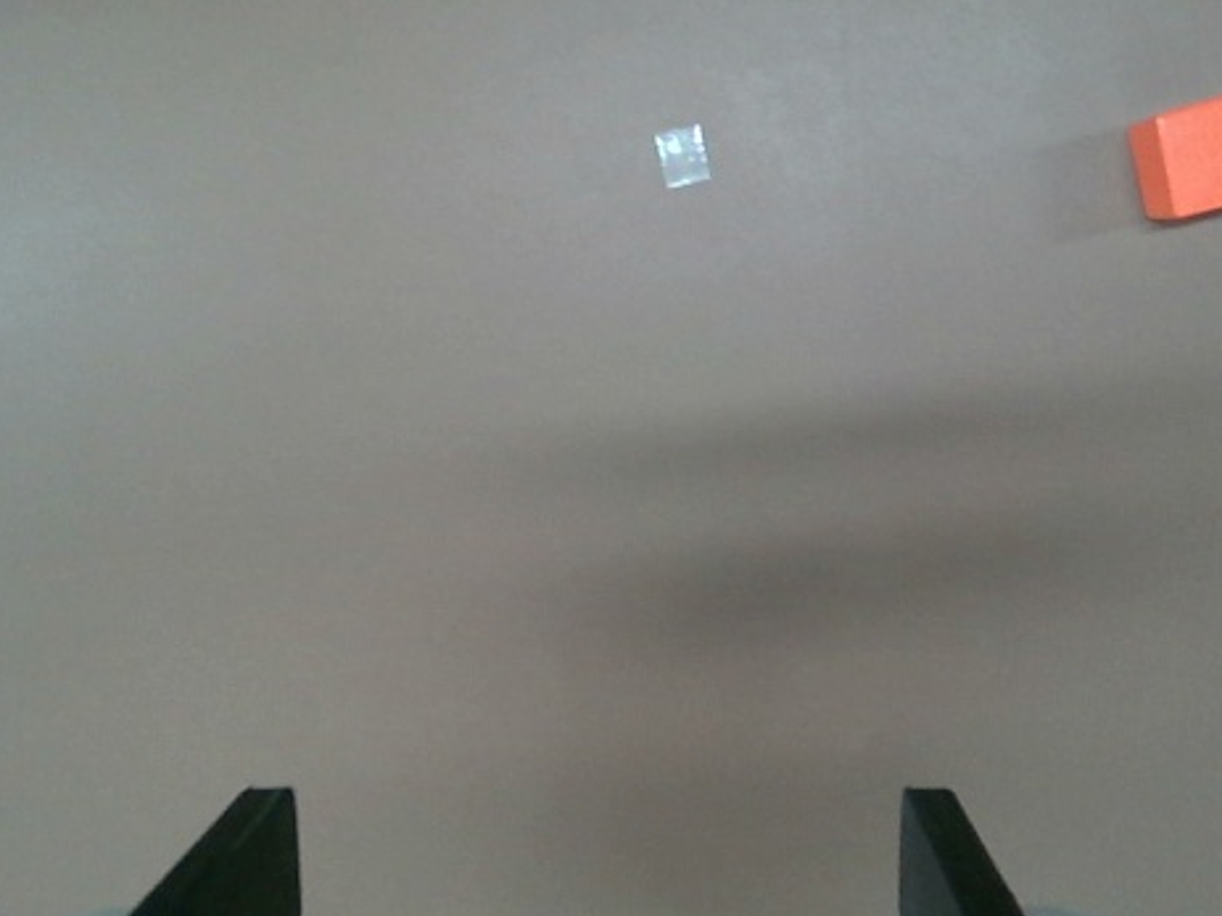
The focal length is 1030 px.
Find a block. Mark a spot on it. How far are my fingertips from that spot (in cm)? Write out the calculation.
Where the fingertips would meet: at (604, 808), depth ~ 16.4 cm
Block: at (1207, 157), depth ~ 47.0 cm
Ahead = object depth - fingertip depth = 47.0 - 16.4 = 30.6 cm
Right of the fingertips ~ 26.0 cm
Down from the fingertips ~ -18.5 cm
Total distance = sqrt(ahead**2 + right**2 + down**2) = sqrt(30.6**2 + 26.0**2 + (-18.5)**2) = 44.2 cm
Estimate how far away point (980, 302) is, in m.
0.540
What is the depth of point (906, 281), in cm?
54.4
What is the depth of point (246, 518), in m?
0.629
